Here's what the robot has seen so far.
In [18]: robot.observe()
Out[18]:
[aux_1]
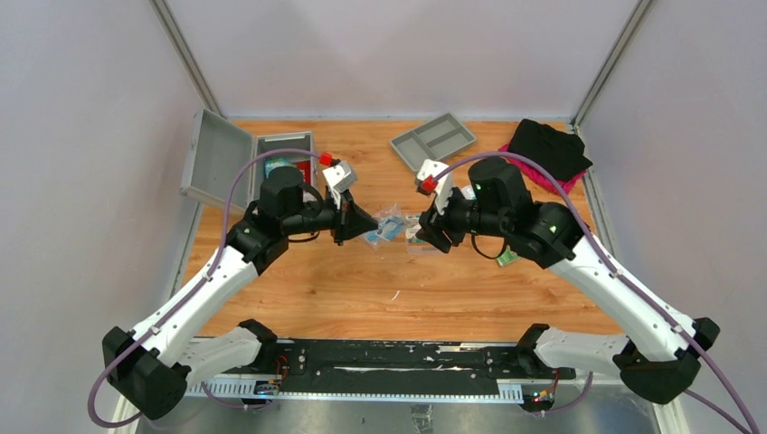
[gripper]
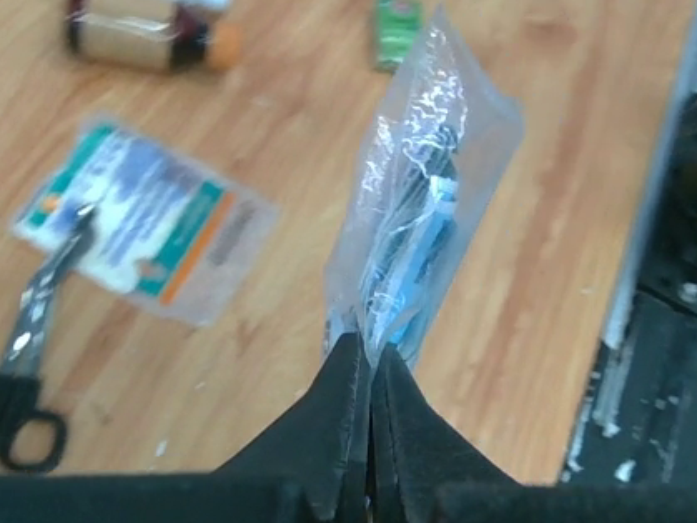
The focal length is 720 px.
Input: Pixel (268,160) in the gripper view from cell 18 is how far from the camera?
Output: 45.7 cm
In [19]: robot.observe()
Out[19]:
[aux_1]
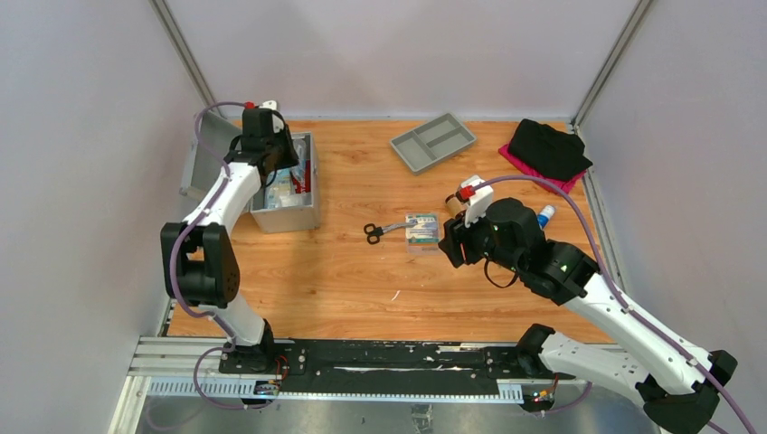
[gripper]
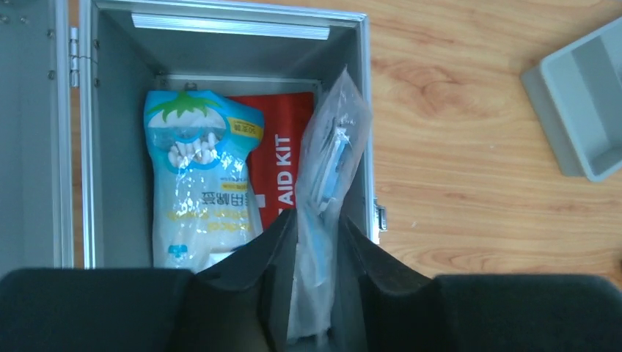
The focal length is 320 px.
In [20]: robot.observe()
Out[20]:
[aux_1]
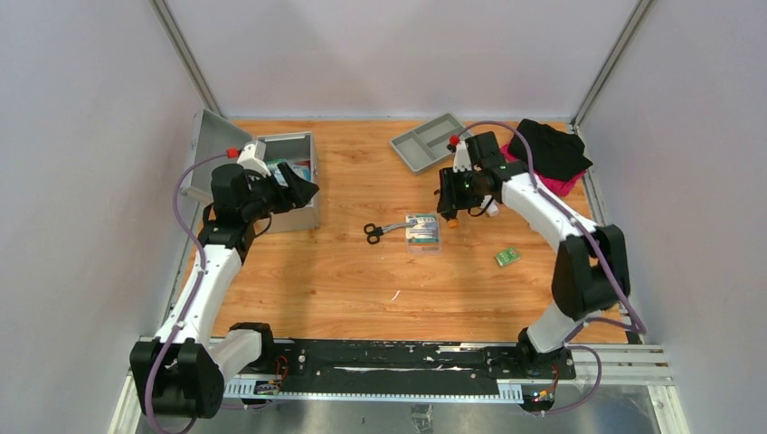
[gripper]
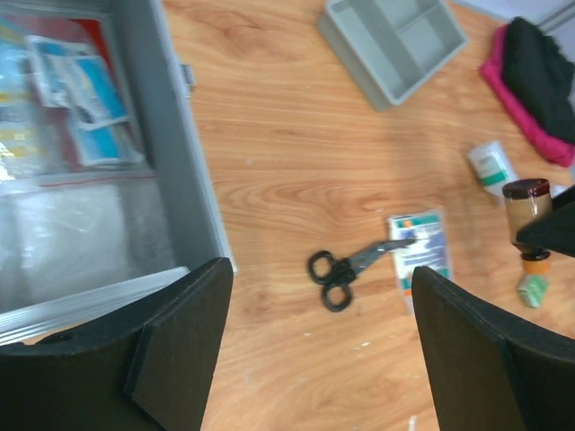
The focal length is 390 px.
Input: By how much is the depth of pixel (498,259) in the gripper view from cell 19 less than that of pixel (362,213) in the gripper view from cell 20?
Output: 8.9 cm
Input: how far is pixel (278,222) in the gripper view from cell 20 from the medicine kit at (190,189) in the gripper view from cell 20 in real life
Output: 14.7 cm
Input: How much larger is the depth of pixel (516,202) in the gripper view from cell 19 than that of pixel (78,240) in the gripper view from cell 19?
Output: 19.1 cm
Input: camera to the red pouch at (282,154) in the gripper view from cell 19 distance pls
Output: 27.3 cm
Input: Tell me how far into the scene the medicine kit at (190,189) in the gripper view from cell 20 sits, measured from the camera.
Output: 24.5 cm
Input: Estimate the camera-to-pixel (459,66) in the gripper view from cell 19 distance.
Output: 34.0 cm
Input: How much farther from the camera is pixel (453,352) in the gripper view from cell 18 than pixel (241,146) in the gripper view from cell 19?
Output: 19.5 cm
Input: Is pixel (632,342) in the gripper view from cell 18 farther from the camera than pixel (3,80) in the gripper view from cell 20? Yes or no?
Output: yes
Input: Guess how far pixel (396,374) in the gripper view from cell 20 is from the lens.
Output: 40.3 cm
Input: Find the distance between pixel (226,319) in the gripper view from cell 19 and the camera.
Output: 5.1 cm
